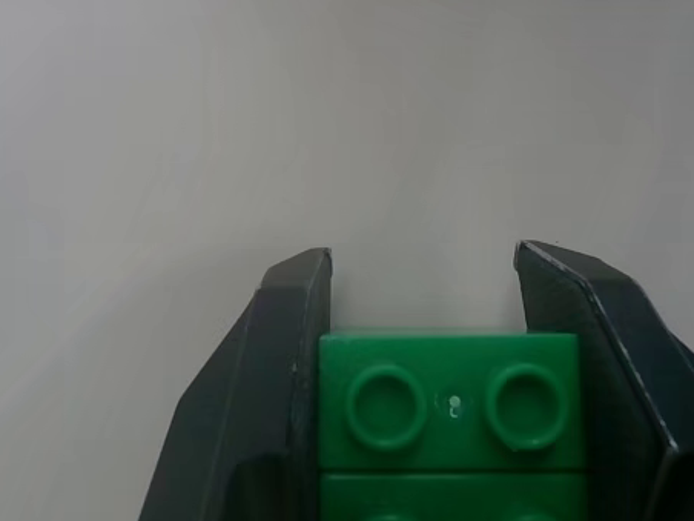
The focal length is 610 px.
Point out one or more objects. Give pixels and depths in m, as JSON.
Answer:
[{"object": "green cube", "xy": [452, 446], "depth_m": 0.072}]

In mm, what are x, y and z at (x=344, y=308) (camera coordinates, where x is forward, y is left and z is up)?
(111, 0, -9)

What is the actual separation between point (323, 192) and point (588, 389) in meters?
0.062

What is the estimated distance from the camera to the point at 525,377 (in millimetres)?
73

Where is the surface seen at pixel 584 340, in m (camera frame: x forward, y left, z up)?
(0.075, -0.029, -0.010)

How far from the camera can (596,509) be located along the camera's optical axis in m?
0.069

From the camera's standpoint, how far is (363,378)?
0.236ft

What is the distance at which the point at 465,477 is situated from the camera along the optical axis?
0.071 meters

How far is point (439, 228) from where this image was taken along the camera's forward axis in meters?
0.114

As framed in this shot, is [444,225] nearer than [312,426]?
No

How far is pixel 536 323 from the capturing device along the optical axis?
0.328ft

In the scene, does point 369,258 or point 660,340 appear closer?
point 660,340

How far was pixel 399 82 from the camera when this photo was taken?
0.392ft

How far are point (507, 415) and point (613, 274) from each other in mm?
24

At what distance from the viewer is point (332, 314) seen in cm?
11.1

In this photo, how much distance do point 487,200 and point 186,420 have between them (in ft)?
0.237
